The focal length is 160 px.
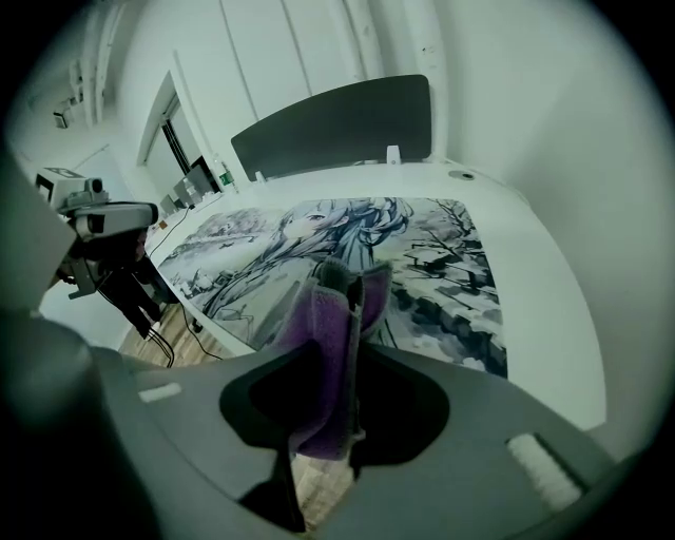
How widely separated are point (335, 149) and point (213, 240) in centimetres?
47.1

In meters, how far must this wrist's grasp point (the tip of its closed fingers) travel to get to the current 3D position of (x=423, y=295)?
0.094

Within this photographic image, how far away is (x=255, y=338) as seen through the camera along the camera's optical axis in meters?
0.143

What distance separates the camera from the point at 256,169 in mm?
633

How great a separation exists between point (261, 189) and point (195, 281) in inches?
19.45

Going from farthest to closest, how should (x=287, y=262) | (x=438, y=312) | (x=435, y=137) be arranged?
(x=435, y=137) > (x=287, y=262) > (x=438, y=312)

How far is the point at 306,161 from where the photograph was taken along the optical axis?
0.539m

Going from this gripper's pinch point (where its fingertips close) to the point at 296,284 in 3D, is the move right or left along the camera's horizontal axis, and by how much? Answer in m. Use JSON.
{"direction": "left", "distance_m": 0.041}

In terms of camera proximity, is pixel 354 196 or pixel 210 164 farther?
pixel 210 164

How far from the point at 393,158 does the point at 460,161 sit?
0.224 metres

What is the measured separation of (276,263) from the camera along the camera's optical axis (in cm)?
21.7

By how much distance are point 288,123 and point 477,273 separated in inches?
26.34

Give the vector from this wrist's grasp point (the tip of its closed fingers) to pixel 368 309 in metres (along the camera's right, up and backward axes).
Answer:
(0.030, 0.020, -0.006)

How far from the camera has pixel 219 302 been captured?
189 mm

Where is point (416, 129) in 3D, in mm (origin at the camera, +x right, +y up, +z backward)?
(218, 379, -337)

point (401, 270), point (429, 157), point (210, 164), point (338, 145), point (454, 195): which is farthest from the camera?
point (210, 164)

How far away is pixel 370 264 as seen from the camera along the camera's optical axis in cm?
17.8

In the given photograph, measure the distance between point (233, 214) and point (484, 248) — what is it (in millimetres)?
610

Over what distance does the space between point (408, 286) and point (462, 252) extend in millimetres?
84

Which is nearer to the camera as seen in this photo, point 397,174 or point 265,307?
point 265,307

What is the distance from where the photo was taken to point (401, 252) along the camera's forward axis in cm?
17.9

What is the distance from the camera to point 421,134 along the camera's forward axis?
1.123 feet

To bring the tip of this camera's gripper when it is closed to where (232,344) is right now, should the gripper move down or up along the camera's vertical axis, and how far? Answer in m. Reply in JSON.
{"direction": "down", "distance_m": 0.032}

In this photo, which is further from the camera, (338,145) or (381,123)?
(338,145)

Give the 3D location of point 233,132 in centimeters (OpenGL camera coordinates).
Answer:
(-56.1, 71.5, -61.6)

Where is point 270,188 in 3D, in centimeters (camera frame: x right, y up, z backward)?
(-25.8, 29.5, -55.1)

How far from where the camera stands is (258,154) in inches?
22.37
